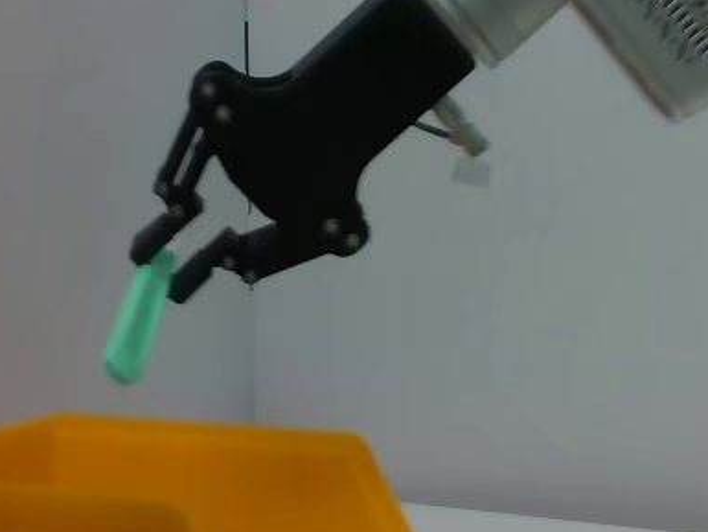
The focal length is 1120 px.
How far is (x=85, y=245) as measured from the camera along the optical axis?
71.8 cm

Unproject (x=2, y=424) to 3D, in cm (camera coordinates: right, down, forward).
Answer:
(-19.9, 9.0, 64.0)

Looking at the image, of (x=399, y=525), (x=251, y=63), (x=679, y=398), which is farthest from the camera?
(x=251, y=63)

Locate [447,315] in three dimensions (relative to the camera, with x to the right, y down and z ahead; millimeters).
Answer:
(74, 39, 887)

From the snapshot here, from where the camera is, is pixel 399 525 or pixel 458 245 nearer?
pixel 399 525

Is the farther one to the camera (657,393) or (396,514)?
(657,393)

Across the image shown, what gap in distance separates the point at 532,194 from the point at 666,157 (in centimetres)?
10.1

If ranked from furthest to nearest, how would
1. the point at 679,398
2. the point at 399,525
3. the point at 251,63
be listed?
the point at 251,63, the point at 679,398, the point at 399,525

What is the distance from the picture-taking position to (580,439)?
85.0cm

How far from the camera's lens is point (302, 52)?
92.7 cm

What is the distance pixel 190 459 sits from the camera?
544mm

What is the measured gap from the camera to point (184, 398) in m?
0.846

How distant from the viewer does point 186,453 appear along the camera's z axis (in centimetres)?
54.5

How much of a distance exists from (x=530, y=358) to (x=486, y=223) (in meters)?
0.108

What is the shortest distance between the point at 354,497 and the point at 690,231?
419 mm

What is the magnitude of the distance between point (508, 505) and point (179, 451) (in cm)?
39.6

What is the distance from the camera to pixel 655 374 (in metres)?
0.827

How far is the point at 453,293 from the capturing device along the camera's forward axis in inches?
34.82

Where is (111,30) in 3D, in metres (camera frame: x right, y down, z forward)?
(-0.164, -0.160, 0.750)

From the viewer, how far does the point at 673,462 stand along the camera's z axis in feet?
2.707

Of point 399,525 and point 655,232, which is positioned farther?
point 655,232

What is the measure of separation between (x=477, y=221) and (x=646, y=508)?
24.3 cm

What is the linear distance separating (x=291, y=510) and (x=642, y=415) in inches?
15.60
